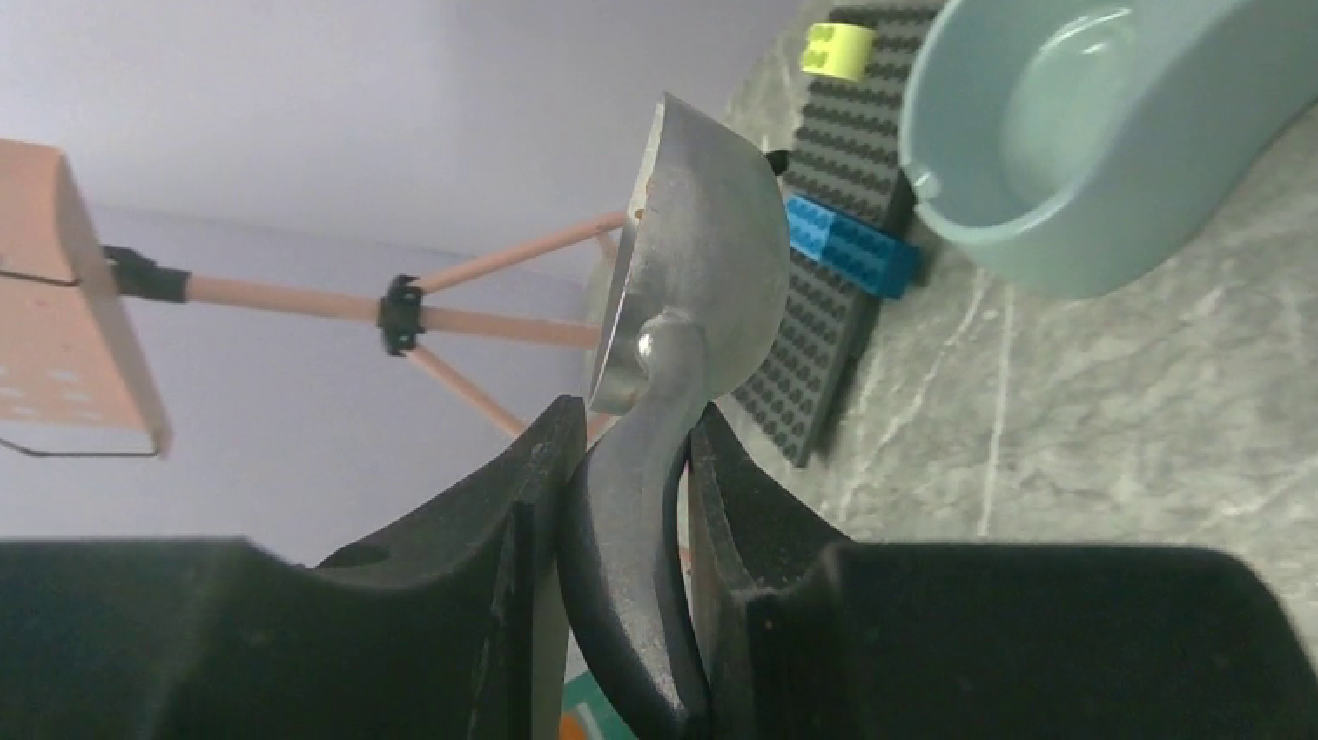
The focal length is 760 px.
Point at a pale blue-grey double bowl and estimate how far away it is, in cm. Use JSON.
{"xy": [1156, 25], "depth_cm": 25.4}
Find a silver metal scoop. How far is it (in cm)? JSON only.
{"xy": [699, 282], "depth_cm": 16.5}
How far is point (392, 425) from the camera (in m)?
0.963
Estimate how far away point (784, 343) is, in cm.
51.8
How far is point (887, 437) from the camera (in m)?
0.436
